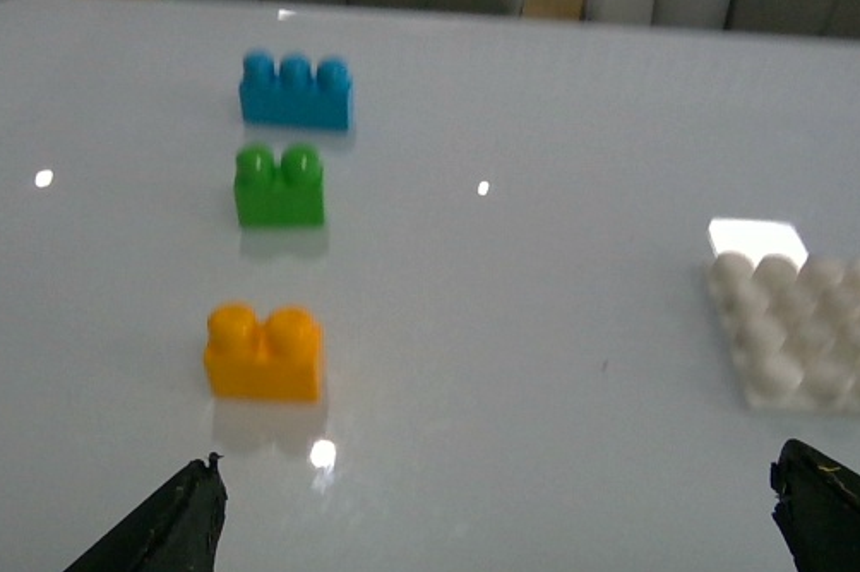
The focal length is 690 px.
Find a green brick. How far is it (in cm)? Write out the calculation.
Pixel: (276, 196)
Edges: (233, 185), (322, 185)
Apparent span = 322 - 233 = 89 px
Physical span: about 6.3 cm
Distance from the camera = focal length * physical span / apparent span = 690 * 6.3 / 89 = 48.8 cm
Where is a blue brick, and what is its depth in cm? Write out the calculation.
Pixel: (304, 98)
Edges: (240, 85), (351, 94)
Apparent span = sqrt((351 - 240)^2 + (94 - 85)^2) = 111 px
Physical span: about 9.5 cm
Distance from the camera = focal length * physical span / apparent span = 690 * 9.5 / 111 = 59.1 cm
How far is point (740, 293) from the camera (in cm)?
46.2
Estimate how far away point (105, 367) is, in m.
0.420
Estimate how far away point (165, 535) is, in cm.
8.0
